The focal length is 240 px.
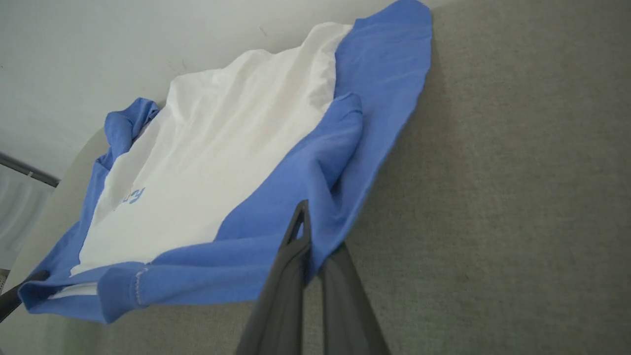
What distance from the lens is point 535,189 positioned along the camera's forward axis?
146 millimetres

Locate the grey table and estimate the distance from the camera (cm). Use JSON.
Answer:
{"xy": [493, 197], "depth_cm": 15.3}

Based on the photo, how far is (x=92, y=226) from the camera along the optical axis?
0.310 m

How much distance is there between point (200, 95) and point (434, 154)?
0.347m

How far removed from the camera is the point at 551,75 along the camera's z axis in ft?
0.599

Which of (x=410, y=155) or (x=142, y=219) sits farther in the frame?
(x=142, y=219)

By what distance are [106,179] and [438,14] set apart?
0.480 m

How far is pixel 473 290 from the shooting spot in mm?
135

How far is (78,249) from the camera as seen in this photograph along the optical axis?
30.9cm

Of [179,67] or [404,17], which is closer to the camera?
[404,17]

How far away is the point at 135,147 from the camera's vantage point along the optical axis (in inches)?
14.23

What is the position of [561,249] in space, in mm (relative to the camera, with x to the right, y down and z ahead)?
(136, 40, 127)

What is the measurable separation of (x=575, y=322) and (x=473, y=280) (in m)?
0.047

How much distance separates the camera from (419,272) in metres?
0.150

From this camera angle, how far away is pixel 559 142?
15.4cm

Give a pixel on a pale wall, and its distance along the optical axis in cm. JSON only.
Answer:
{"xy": [148, 39], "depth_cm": 52.0}

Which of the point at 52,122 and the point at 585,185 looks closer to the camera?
the point at 585,185

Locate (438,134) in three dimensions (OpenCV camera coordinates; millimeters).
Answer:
(99, -34, 191)

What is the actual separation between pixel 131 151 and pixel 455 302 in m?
0.430

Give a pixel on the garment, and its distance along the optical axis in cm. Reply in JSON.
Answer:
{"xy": [222, 143], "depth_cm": 28.6}
